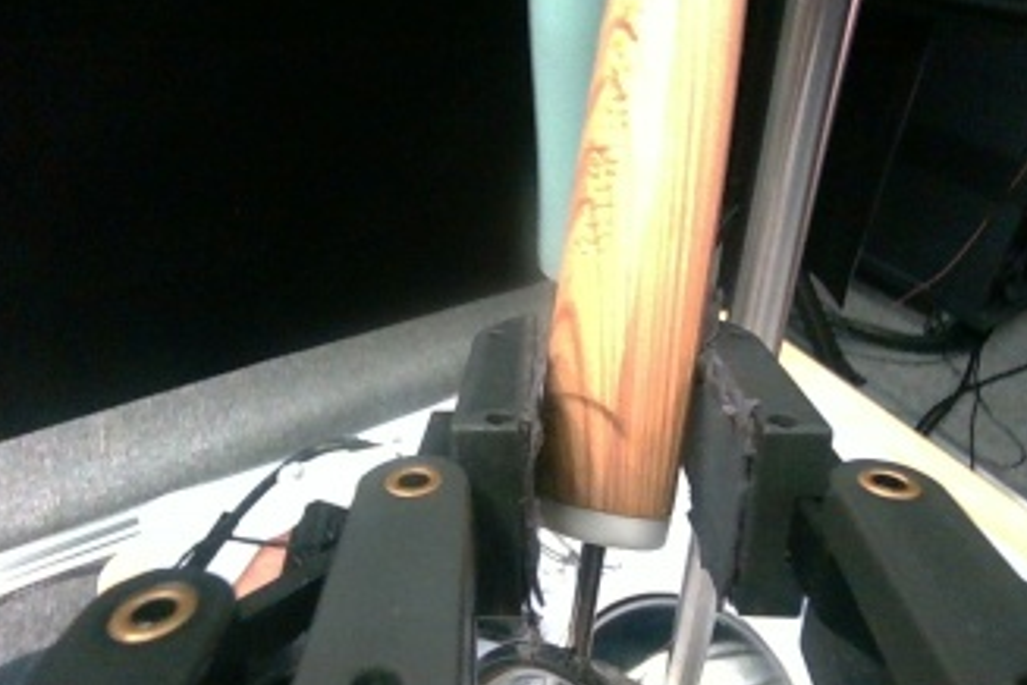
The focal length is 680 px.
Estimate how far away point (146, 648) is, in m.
0.054
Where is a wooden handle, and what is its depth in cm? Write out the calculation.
Location: (632, 287)
Edge pixels: (569, 240), (708, 262)
Apparent size = √((708 − 569)² + (262 − 240)²) = 141 px
True size ≈ 2.0 cm
Distance = focal length × true size / apparent size = 680 × 2.0 / 141 = 9.6 cm
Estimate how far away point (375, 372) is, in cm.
149.9
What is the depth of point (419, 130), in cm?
123.4
